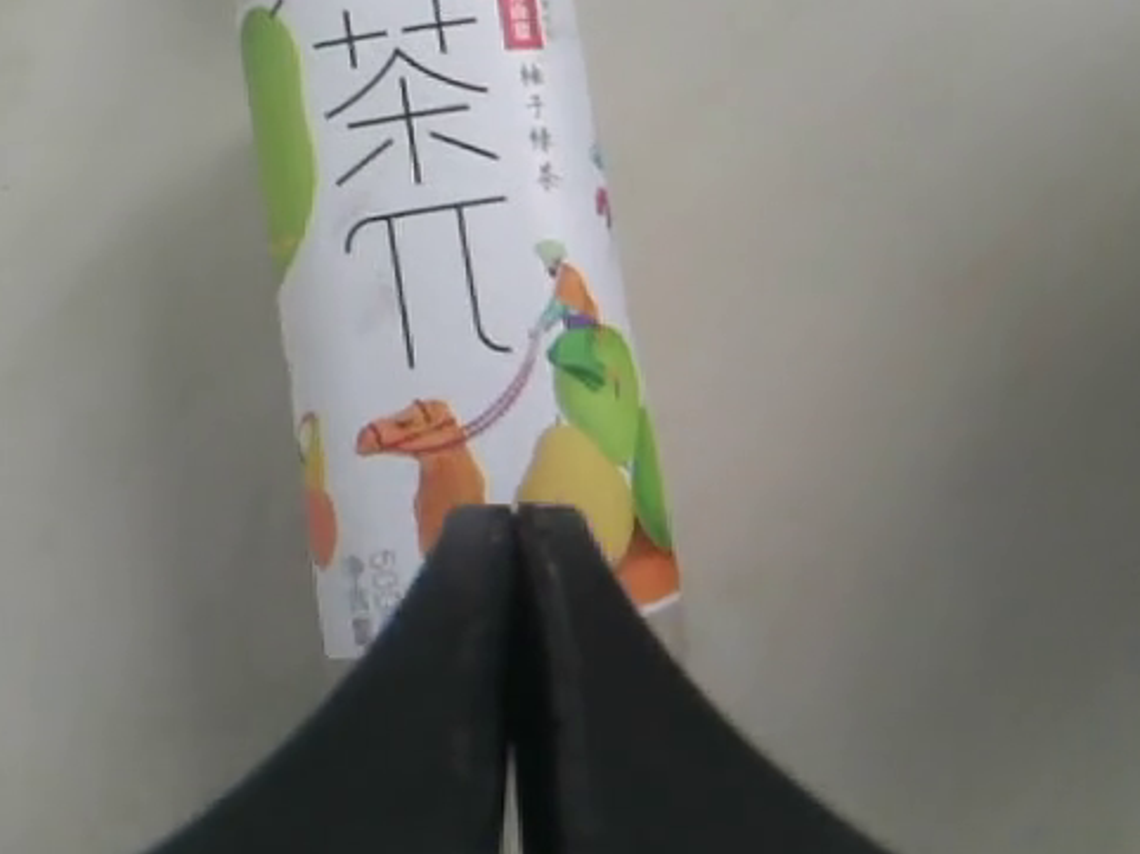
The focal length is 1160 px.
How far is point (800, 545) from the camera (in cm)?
24.1
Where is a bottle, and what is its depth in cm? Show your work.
Location: (434, 240)
Endpoints: (267, 220), (603, 168)
Size in pixels = √((603 − 267)² + (220 − 168)²) = 340 px
Actual size ≈ 5.8 cm
Depth = focal length × actual size ÷ size in pixels = 1160 × 5.8 ÷ 340 = 19.8 cm
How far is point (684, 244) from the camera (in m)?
0.250
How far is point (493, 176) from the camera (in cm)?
19.0
